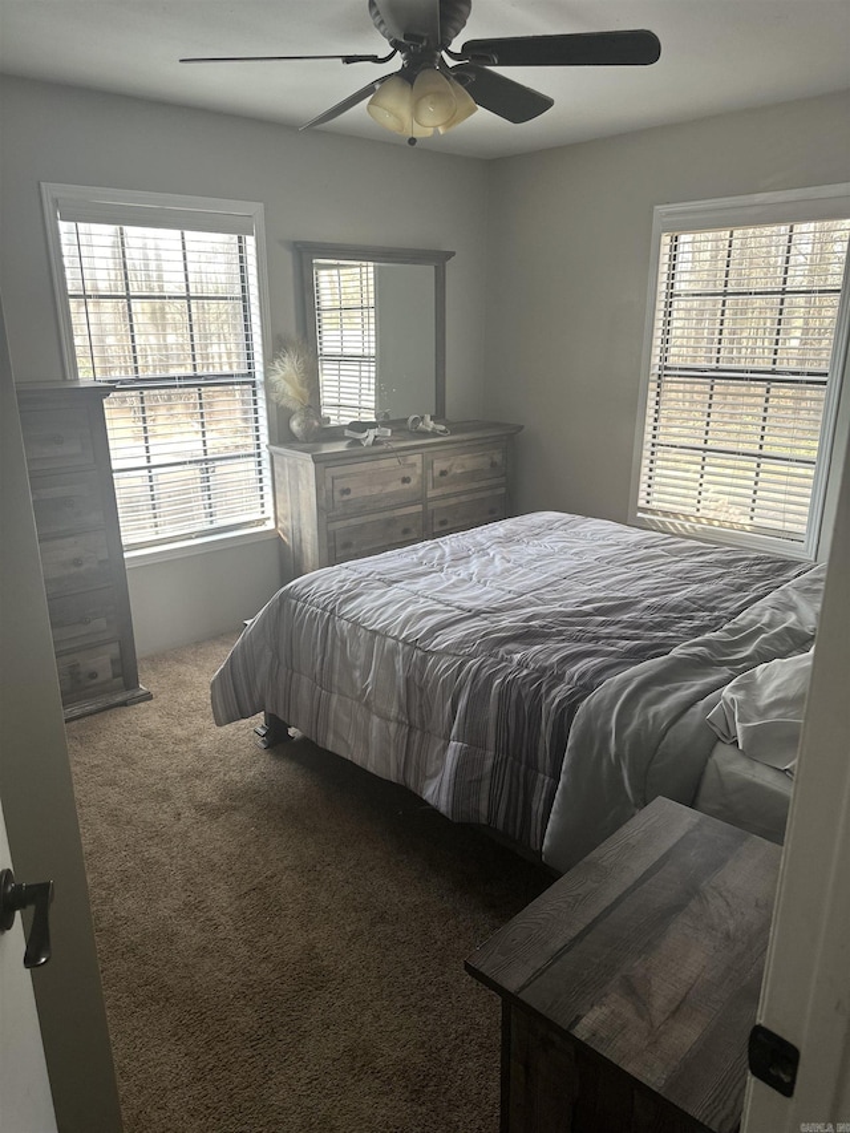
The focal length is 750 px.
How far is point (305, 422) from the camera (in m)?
4.137
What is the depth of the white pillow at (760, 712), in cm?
172.9
